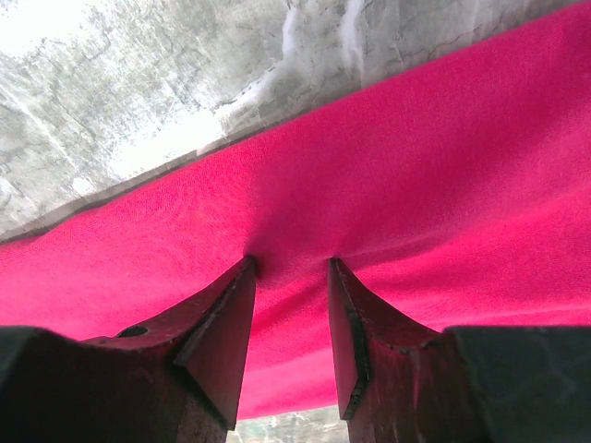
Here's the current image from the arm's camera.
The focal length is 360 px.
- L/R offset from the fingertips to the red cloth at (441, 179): 53 mm right
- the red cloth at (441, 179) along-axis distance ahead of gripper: 9 mm
